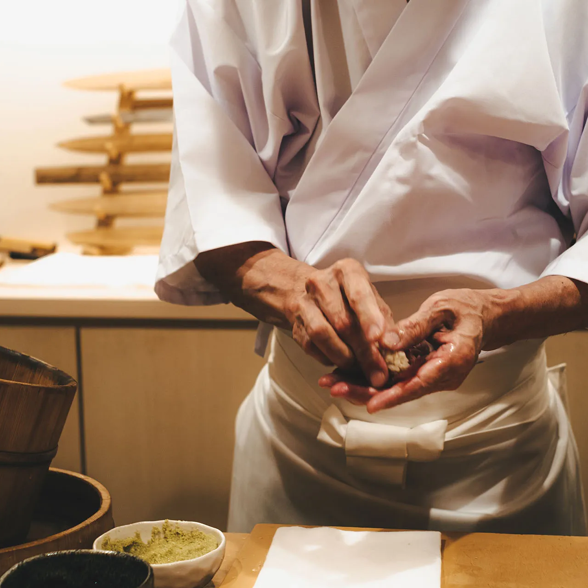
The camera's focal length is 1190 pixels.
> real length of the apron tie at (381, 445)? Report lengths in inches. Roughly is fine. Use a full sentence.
End to end, the apron tie at (381, 445) spans about 5in.
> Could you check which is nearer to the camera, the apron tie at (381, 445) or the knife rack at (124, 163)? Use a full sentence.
Out of the apron tie at (381, 445) and the knife rack at (124, 163), closest to the camera is the apron tie.
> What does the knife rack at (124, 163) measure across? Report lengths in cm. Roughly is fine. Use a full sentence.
The knife rack at (124, 163) measures 33cm across.
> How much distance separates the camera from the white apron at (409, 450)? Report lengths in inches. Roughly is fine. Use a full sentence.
In this image, the depth of the white apron at (409, 450) is roughly 47in.
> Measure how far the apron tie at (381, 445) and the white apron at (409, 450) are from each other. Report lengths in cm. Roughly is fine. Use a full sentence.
Measured point to point, the apron tie at (381, 445) and the white apron at (409, 450) are 3cm apart.
